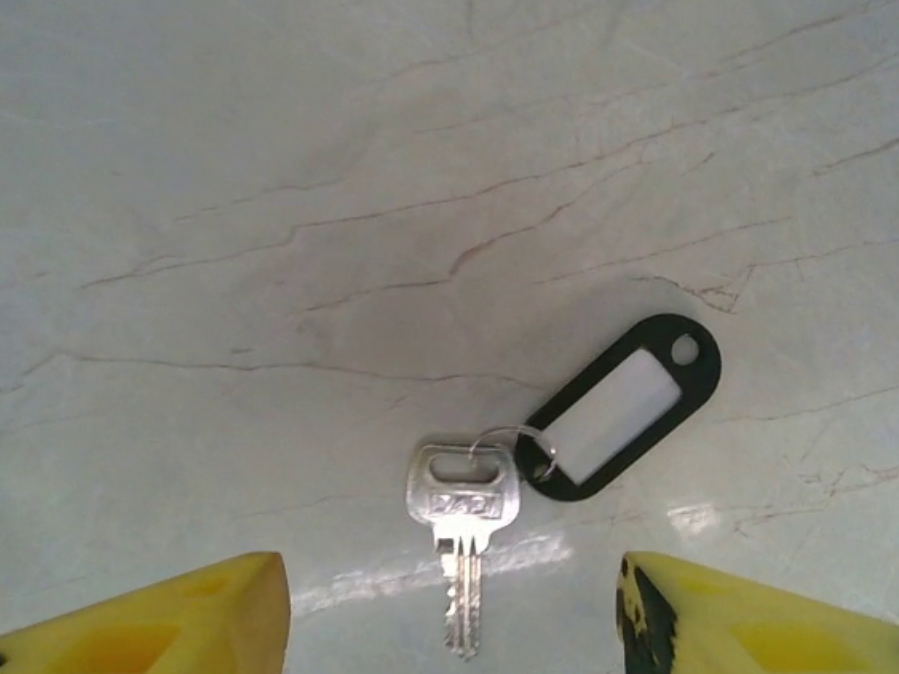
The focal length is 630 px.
Q: Which way, right or left in the camera's view, would the silver key at pixel [462, 515] move if kicked on the side turned toward the black tag at pixel [628, 408]?
A: left
Q: If a marble started at the black tag at pixel [628, 408] and rolled straight toward the right edge of the photo, would it cross the photo's centre line?
A: no
Q: Pulling a blind down over this picture from the top, which disappears first: the black tag at pixel [628, 408] or the silver key at pixel [462, 515]?
A: the black tag
